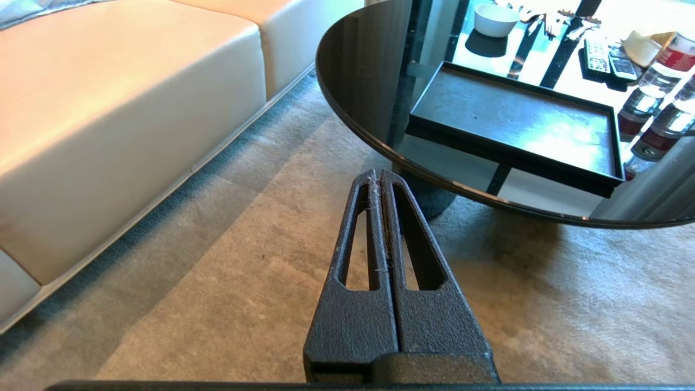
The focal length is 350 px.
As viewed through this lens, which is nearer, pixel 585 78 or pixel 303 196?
pixel 585 78

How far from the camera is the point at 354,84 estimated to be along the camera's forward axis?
729 mm

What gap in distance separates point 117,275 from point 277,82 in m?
0.760

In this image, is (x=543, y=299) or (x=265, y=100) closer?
(x=543, y=299)

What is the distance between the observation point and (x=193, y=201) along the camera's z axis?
1.076 meters

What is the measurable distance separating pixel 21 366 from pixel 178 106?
651mm

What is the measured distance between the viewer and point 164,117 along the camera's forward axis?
2.605 ft

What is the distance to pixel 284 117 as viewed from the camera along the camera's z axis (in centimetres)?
139.0

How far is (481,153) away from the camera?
597 millimetres

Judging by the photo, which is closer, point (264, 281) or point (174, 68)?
point (174, 68)

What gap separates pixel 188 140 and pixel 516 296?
93.6 centimetres

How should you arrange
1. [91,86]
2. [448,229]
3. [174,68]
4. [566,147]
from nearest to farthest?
1. [566,147]
2. [91,86]
3. [174,68]
4. [448,229]

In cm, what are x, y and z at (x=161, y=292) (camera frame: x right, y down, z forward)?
(-45.6, 22.2, 86.6)

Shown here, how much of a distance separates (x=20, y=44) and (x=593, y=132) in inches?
47.66

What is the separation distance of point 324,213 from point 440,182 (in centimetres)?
56.1

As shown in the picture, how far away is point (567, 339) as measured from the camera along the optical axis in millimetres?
841

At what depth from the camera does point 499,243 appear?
103.5 centimetres

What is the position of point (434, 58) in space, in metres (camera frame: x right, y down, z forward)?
(0.206, -0.341, 0.839)

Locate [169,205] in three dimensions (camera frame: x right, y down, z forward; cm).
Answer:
(-53.3, 1.0, 106.0)

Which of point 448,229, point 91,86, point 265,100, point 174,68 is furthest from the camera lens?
point 265,100

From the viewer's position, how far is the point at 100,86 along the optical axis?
70.1 cm

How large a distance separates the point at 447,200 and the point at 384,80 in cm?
46.7

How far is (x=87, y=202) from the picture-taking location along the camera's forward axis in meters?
0.698
